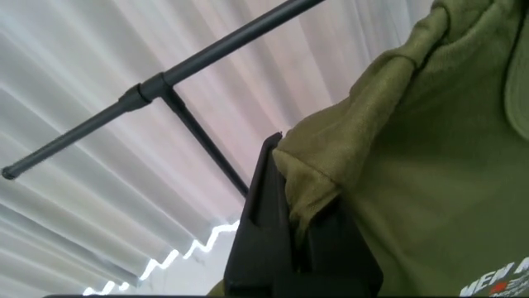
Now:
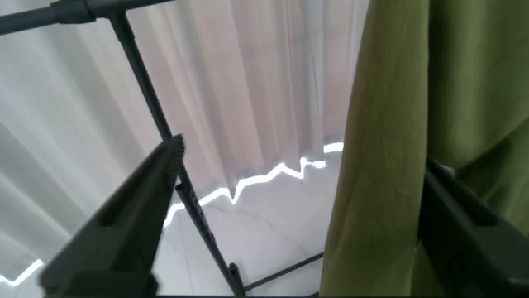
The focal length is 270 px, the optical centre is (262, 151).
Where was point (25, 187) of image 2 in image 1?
[154, 198]
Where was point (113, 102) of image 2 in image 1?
[204, 122]
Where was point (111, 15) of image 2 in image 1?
[162, 93]
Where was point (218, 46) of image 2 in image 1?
[288, 51]
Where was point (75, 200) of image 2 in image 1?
[190, 205]
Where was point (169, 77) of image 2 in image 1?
[246, 91]
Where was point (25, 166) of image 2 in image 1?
[151, 183]
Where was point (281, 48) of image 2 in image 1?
[357, 34]
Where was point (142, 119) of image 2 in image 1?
[230, 132]
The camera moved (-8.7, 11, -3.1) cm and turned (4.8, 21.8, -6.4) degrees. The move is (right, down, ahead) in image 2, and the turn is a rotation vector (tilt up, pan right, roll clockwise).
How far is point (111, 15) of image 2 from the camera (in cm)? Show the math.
In image 1: (162, 93)
Lens distortion: small
Without the rotation = (162, 93) rotated by (-4.8, -21.8, 6.4) degrees = (30, 85)
Parallax in x = 30 − 111 = -81 px
Pixels from centre = 30 − 262 = -232 px
Depth = (focal length × move right − pixels from centre × move ahead) ÷ parallax = (270 × (-8.7) − (-232) × (-3.1)) ÷ (-81) = (-2349 − 719.2) ÷ (-81) = -3068.2 ÷ (-81) = 37.9 cm
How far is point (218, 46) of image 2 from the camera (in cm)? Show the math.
In image 1: (288, 51)
Lens distortion: small
Without the rotation = (288, 51) rotated by (-4.8, -21.8, 6.4) degrees = (194, 71)
Parallax in y = 71 − 46 = 25 px
Pixels from centre = 71 − 151 = -80 px
Depth = (focal length × move down − pixels from centre × move ahead) ÷ parallax = (270 × 11 − (-80) × (-3.1)) ÷ 25 = (2970 − 248) ÷ 25 = 2722 ÷ 25 = 108.9 cm
